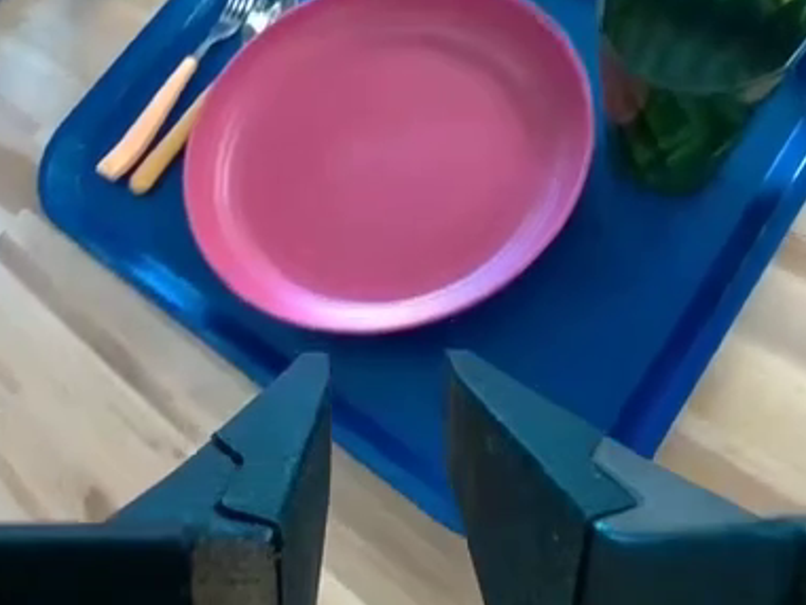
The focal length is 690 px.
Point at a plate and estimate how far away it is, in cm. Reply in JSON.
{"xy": [388, 157], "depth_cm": 44.3}
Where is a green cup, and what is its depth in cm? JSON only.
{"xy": [707, 3], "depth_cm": 34.5}
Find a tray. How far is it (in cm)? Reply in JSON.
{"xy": [603, 326], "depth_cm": 37.2}
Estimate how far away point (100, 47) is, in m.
0.584
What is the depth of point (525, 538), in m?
0.074
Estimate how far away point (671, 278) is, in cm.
37.2
